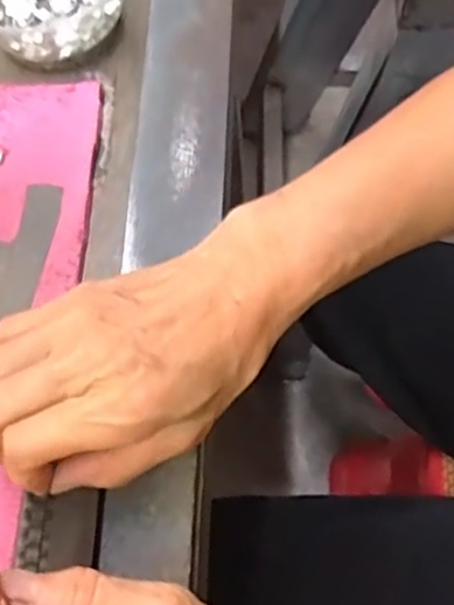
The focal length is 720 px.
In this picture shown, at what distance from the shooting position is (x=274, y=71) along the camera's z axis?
1041mm

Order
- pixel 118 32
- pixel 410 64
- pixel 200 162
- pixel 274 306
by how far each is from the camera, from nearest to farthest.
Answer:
pixel 274 306 < pixel 200 162 < pixel 118 32 < pixel 410 64

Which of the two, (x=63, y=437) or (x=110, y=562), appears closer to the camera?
(x=63, y=437)

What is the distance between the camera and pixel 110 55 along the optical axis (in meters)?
0.412

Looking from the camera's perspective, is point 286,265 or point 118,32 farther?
point 118,32

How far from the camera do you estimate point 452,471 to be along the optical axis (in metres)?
0.569

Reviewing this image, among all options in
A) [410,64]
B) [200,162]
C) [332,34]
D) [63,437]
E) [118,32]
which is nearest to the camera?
[63,437]

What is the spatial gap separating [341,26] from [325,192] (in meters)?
0.691

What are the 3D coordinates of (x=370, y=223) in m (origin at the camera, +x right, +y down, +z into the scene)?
(0.059, -0.032, 0.295)

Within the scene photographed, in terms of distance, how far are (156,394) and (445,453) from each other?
0.380 meters

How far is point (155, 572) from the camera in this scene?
313 mm

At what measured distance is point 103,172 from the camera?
0.384 metres

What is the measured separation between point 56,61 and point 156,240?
12.9cm

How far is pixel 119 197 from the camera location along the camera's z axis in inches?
14.87

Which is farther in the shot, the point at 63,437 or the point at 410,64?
the point at 410,64

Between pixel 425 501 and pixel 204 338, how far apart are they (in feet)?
1.140

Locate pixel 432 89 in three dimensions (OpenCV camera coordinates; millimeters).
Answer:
(92, -96, 322)

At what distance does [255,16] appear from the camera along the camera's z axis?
1350mm

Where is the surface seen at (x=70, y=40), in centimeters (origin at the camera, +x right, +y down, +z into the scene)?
(-8.9, -14.9, 40.0)

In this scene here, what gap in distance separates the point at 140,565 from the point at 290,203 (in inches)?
6.63

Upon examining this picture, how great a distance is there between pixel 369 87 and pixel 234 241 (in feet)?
1.240

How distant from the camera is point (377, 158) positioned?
30.8cm

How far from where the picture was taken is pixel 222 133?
15.06 inches
